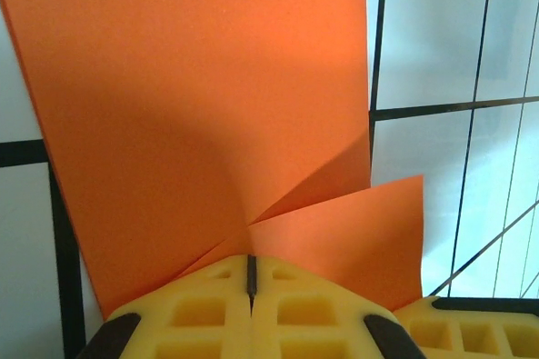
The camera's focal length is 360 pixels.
how far do I still have to push forward to be even with the orange paper at (x=192, y=52)
Answer:
around 7 mm
The orange paper at (x=192, y=52) left of the gripper?
Answer:
yes
